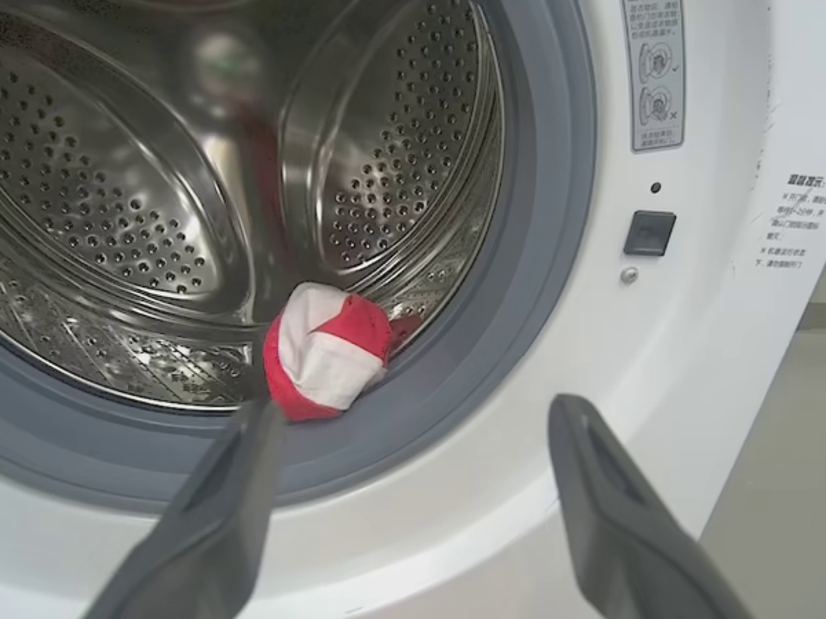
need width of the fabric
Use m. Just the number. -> 0.071
